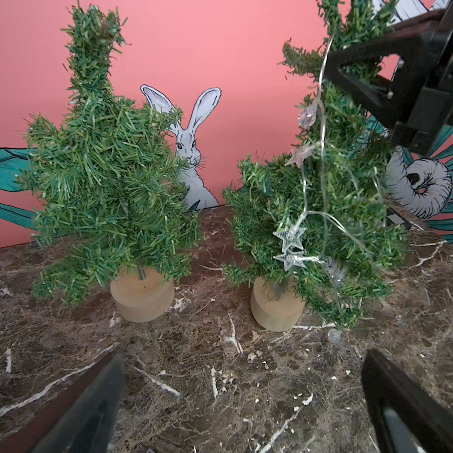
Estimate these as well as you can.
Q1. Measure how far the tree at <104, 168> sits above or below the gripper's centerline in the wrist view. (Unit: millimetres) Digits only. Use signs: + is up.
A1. +14

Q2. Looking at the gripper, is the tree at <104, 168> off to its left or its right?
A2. left

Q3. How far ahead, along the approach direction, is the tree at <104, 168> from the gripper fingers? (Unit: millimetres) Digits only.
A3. 191

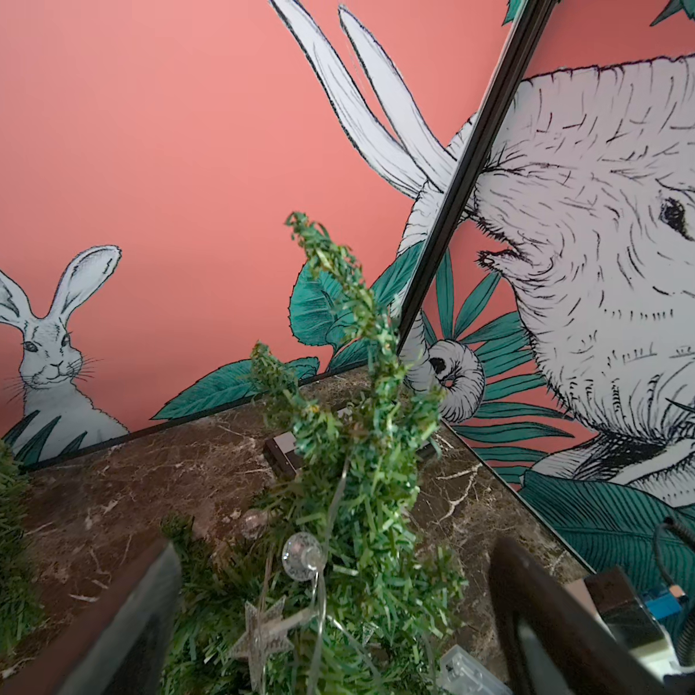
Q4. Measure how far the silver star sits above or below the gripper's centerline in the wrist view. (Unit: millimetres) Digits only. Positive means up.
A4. -87

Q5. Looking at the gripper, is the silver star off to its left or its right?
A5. left

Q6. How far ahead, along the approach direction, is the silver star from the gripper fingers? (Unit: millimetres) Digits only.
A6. 27

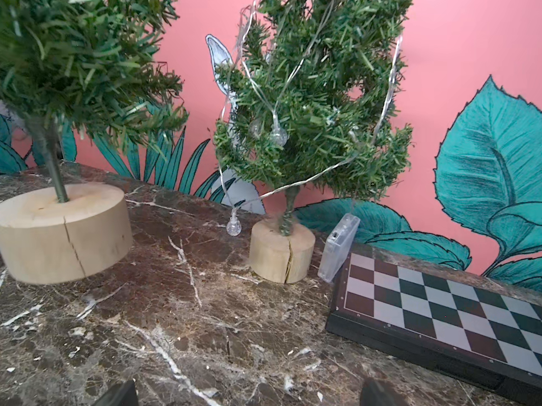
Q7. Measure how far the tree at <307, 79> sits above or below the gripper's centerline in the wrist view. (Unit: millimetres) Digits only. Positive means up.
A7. +95

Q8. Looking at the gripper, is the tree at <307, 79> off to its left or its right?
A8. right

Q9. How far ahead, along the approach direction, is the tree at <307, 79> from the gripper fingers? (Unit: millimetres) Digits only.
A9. 230

